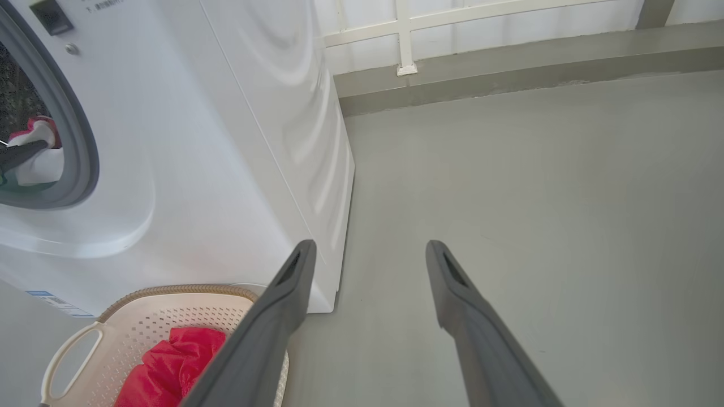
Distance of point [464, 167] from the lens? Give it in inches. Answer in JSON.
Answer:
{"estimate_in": 28}
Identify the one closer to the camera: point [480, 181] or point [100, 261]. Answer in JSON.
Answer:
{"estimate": "point [100, 261]"}
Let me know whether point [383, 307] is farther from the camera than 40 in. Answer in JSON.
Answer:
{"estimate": false}
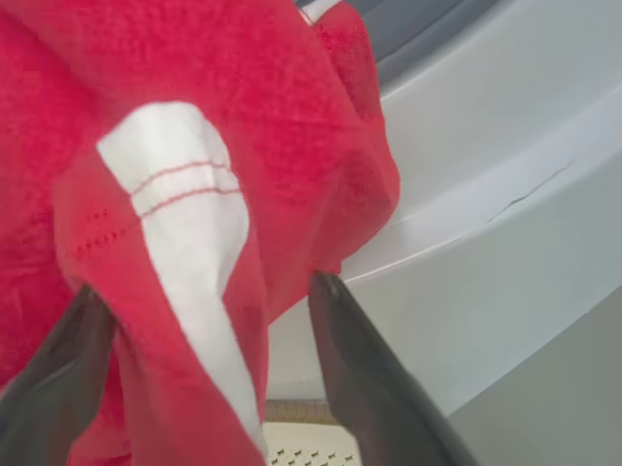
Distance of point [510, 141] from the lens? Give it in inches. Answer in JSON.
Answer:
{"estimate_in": 9}
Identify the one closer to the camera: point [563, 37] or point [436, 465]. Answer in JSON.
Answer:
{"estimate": "point [436, 465]"}
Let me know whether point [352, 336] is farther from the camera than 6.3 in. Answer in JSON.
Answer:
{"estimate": false}
